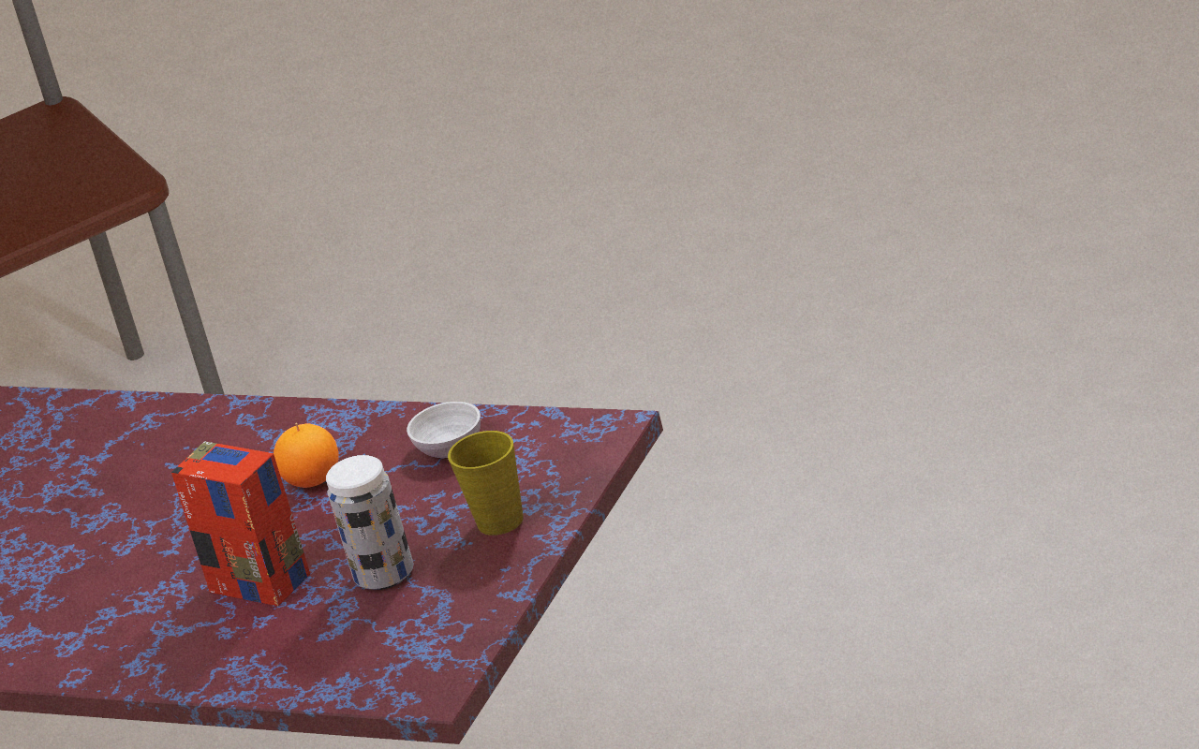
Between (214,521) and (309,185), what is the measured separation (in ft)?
8.075

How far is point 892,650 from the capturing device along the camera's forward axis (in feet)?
19.614

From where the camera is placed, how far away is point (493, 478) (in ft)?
16.487

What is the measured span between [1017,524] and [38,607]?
1.569m

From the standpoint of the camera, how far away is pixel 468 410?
5257mm

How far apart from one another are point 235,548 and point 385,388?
181.6cm

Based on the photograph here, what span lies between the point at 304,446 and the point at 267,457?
0.682 ft

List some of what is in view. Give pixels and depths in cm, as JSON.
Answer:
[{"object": "bowl", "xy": [443, 427], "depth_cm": 527.1}, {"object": "jar", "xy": [369, 522], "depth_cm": 497.8}]

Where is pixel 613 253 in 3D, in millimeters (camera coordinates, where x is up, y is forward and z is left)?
(188, 7031, -21)

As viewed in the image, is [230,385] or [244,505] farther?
[230,385]

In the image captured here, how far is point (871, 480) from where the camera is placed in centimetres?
633.2

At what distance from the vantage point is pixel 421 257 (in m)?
7.154

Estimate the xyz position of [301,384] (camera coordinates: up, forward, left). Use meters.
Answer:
(-0.015, 6.900, 0.453)

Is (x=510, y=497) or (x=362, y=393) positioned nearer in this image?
(x=510, y=497)

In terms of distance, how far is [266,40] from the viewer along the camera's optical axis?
793.1 centimetres

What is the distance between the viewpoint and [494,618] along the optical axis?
493.3 cm

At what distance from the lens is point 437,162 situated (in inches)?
291.72

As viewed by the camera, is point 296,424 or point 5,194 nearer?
point 296,424
